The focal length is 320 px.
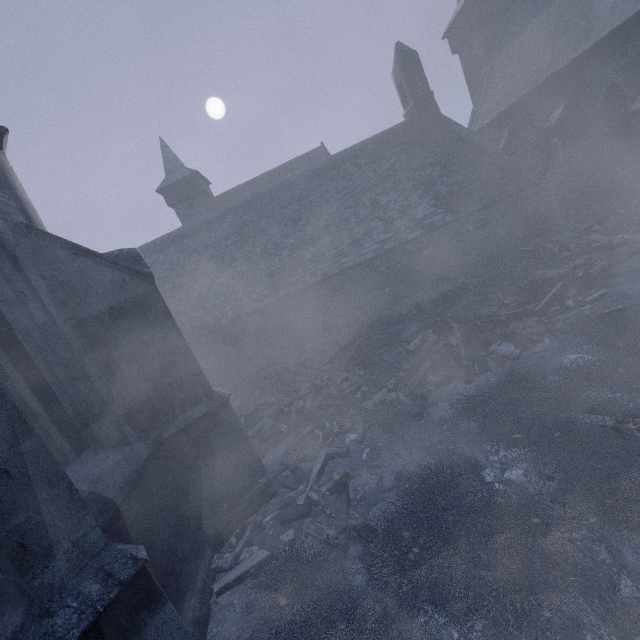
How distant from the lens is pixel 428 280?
15281 mm

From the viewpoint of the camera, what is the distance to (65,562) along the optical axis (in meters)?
2.44

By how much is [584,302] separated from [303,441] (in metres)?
7.82

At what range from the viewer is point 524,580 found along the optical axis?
10.7 ft

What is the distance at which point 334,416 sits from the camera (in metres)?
7.94

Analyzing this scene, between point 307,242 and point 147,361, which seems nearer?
point 147,361

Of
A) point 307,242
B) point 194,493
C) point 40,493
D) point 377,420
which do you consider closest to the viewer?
point 40,493

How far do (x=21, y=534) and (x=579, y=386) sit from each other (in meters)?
7.06

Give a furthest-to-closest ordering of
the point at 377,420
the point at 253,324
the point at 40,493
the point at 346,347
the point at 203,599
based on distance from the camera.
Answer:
the point at 253,324, the point at 346,347, the point at 377,420, the point at 203,599, the point at 40,493

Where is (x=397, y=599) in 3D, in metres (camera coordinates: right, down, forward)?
(0.89, 3.21, 3.68)

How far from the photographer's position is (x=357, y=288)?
49.8 feet

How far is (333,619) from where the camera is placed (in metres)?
3.60

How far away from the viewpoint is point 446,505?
444cm

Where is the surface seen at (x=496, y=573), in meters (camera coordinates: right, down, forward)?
(1.82, 2.62, 3.31)

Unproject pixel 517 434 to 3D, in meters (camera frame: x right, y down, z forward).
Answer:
(3.17, 1.84, 5.13)

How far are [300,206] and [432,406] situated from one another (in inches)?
568

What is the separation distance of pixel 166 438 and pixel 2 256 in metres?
3.49

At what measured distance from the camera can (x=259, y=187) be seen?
3131 cm

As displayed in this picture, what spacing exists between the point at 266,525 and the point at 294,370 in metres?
6.65

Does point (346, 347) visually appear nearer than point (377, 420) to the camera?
No

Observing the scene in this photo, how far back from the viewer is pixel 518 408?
5.44 meters

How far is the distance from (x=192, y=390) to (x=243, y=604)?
3.25m

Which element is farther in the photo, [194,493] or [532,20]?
[532,20]
